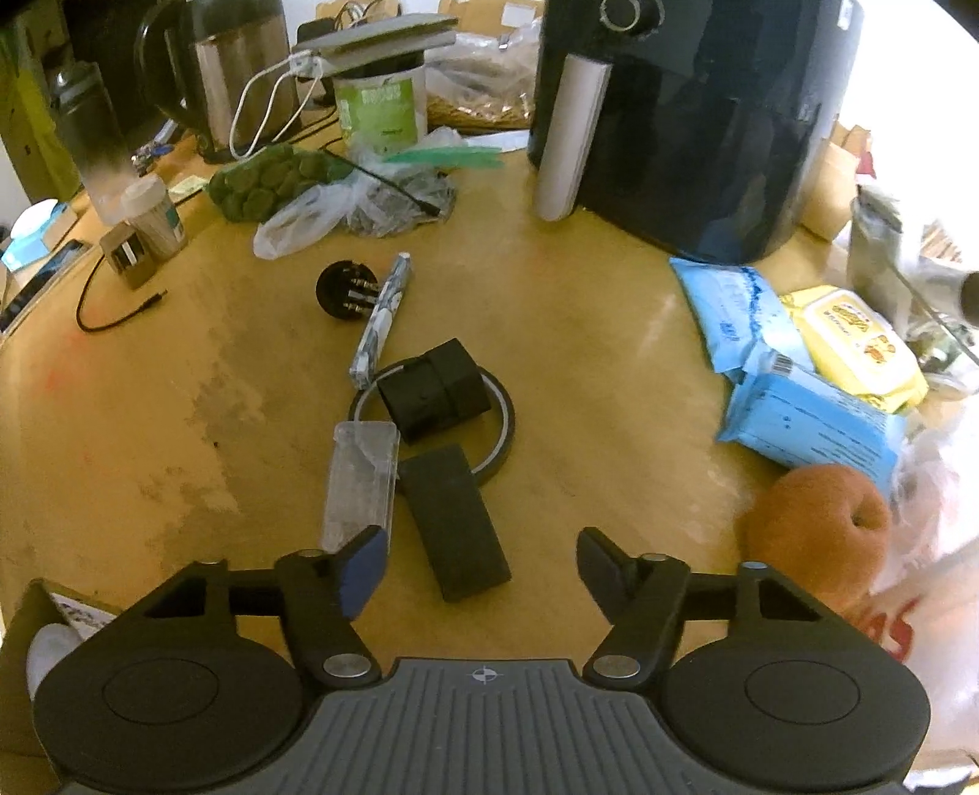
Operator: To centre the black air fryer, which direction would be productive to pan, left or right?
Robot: Right
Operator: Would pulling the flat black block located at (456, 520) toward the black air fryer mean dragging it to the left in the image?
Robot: No
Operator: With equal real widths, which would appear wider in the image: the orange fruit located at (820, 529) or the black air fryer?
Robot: The orange fruit
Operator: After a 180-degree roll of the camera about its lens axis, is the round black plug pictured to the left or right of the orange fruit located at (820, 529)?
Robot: Right
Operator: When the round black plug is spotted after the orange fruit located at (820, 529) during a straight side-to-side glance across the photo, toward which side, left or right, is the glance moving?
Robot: Left
